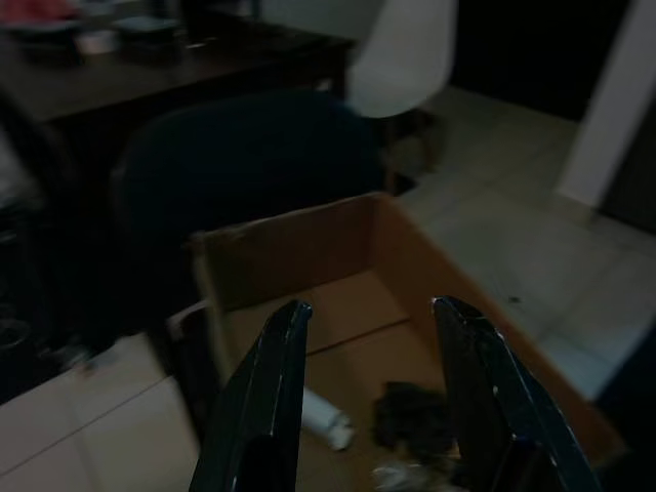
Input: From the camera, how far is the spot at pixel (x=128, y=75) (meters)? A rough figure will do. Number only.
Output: 0.82
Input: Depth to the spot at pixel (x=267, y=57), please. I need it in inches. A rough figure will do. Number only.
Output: 35
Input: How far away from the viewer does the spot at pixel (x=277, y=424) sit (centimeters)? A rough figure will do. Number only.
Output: 7
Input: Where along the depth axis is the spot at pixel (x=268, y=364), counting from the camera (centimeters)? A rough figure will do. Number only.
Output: 8
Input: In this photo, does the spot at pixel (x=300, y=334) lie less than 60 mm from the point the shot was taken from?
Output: nope
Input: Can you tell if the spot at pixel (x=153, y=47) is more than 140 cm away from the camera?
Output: nope
